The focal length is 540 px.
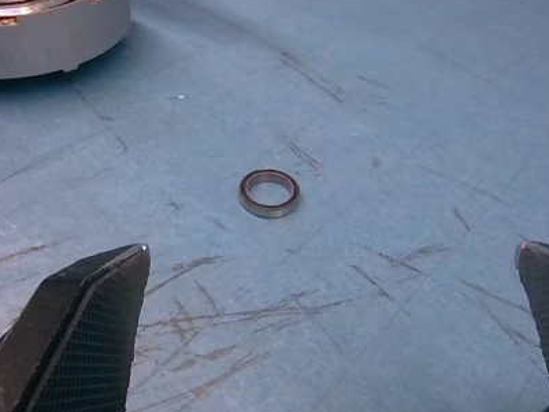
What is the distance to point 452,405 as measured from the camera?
0.454 ft

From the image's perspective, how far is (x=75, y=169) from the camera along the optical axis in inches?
7.43

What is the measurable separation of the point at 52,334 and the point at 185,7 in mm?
243

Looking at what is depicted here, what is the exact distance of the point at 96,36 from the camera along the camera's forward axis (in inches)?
8.67

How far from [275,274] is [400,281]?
0.038m

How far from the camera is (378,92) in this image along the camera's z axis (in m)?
0.237

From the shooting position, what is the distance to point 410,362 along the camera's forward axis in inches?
5.75

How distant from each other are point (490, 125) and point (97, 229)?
16.3 centimetres

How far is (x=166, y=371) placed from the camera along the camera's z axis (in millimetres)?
139

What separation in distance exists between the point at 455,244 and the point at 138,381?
10.7 centimetres

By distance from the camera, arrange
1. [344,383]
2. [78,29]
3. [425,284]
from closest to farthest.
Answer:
[344,383] < [425,284] < [78,29]

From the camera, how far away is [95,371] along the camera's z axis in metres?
0.076

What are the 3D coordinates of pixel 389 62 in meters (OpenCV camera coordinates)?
(0.055, -0.069, 0.256)

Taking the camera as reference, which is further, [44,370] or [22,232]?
[22,232]

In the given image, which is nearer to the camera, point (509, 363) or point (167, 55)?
point (509, 363)

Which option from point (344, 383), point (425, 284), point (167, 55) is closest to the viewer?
point (344, 383)

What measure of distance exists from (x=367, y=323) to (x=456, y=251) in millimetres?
44

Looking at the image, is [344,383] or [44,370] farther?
[344,383]

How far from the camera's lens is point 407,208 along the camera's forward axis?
7.38 inches

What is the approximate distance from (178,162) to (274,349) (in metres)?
0.082

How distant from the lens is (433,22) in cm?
28.9

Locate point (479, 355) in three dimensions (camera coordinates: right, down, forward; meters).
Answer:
(0.057, 0.041, 0.149)

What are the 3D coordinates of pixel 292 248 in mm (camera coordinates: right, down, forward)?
(6, 13, 171)
